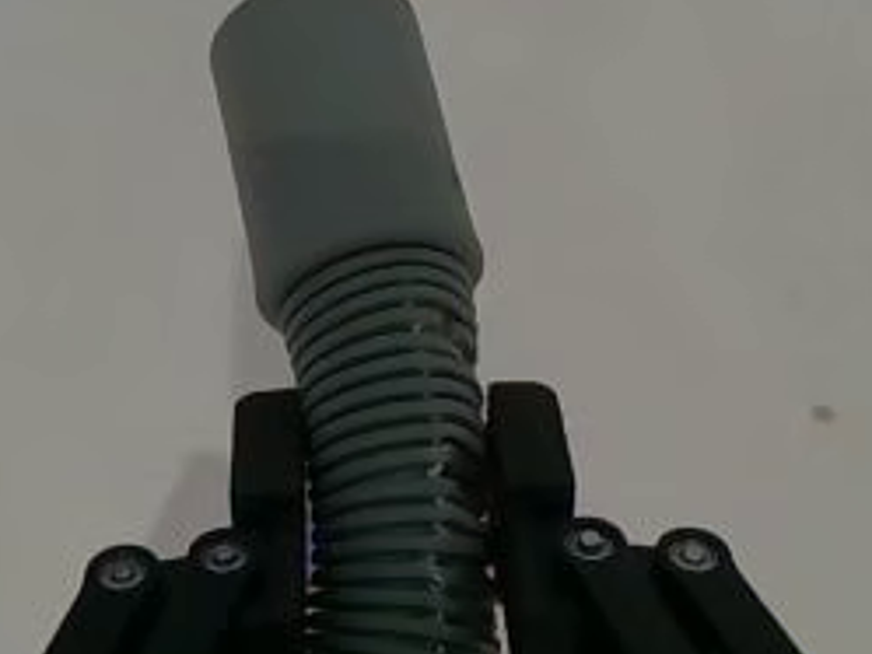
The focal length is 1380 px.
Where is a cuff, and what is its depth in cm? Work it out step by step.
Position in the image: (341, 134)
Edges: (232, 165), (438, 109)
Size in pixels = sqrt((438 - 232)**2 + (165 - 109)**2) = 213 px
Real size ~ 2.7 cm
Distance = focal length * real size / size in pixels = 1380 * 2.7 / 213 = 17.5 cm
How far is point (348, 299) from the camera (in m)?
0.162
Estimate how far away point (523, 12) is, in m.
0.321
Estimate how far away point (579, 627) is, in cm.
14.6
